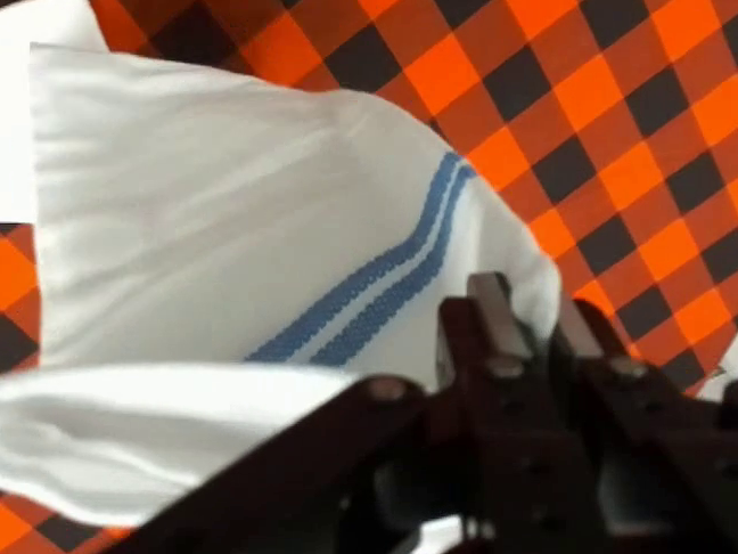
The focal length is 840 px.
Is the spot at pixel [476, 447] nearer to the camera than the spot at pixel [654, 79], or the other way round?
spot at pixel [476, 447]
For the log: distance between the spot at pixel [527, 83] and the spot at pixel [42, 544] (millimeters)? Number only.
525
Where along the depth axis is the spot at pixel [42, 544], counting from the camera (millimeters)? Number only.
687
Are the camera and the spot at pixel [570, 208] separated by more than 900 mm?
No
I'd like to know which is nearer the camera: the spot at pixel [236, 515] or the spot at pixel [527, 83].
spot at pixel [236, 515]
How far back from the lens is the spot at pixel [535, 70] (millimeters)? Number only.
565
